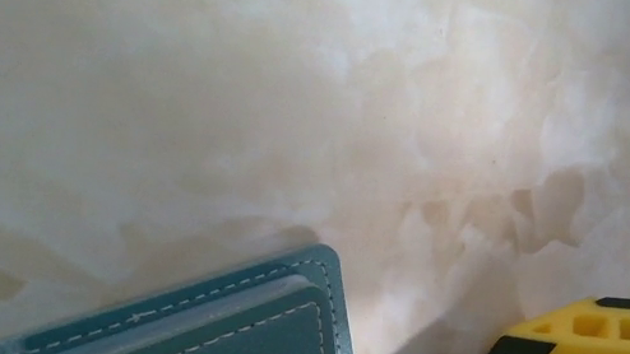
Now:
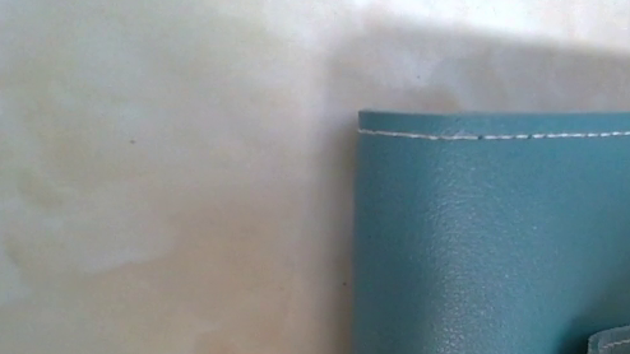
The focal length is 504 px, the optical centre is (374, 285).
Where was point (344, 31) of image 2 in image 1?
out of view
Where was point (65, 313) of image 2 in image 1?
out of view
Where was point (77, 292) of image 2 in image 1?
out of view
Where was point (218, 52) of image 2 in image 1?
out of view
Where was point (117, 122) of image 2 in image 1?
out of view
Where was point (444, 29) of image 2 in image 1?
out of view
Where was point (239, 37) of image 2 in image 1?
out of view
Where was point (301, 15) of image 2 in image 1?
out of view
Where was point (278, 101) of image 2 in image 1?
out of view
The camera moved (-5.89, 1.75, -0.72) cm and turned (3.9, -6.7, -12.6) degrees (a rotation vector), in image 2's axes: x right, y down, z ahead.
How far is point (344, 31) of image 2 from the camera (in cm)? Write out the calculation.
In image 1: out of view, so can't triangulate
Depth ≈ 7.4 cm
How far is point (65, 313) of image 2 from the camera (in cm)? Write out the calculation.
In image 1: out of view, so can't triangulate
Depth ≈ 6.9 cm
